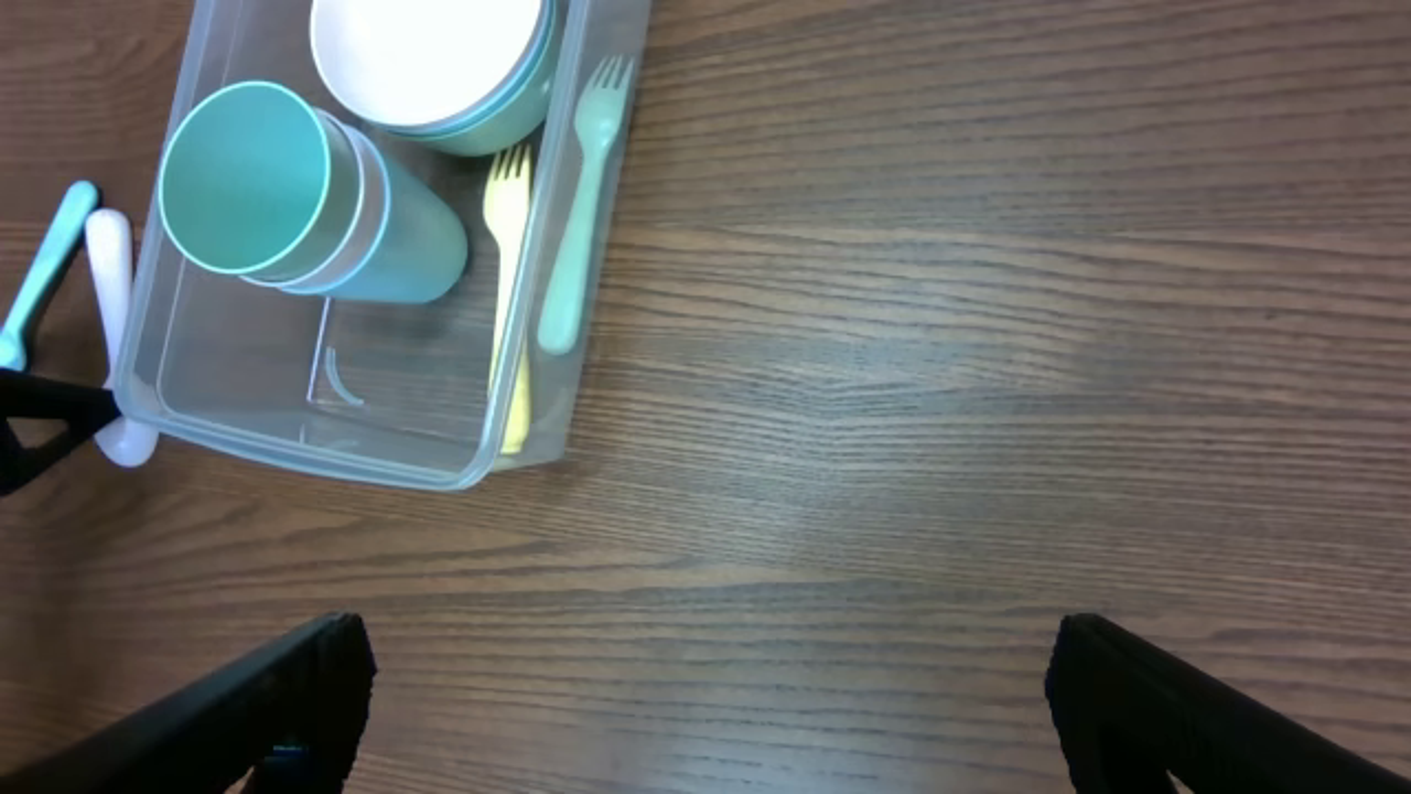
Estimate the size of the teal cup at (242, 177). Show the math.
Real span ≈ 8.1 cm
Edge pixels: (166, 152), (354, 214)
Apparent span = √((354 − 166)² + (214 − 152)²) = 198 px
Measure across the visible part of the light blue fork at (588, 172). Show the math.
Real span ≈ 13.5 cm
Edge pixels: (552, 354), (611, 58)
Apparent span = √((611 − 552)² + (354 − 58)²) = 302 px
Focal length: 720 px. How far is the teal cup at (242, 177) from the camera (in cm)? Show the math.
Depth = focal length × real span / apparent span = 720 × 8.1 / 198 = 29.5 cm
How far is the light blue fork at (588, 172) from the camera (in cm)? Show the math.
Depth = focal length × real span / apparent span = 720 × 13.5 / 302 = 32.2 cm
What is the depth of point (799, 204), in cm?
35.0
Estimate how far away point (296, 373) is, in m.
0.383
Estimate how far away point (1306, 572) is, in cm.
28.8
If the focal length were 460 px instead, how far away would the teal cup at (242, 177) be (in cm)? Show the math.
Depth = focal length × real span / apparent span = 460 × 8.1 / 198 = 18.8 cm
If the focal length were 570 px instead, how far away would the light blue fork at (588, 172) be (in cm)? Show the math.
Depth = focal length × real span / apparent span = 570 × 13.5 / 302 = 25.5 cm
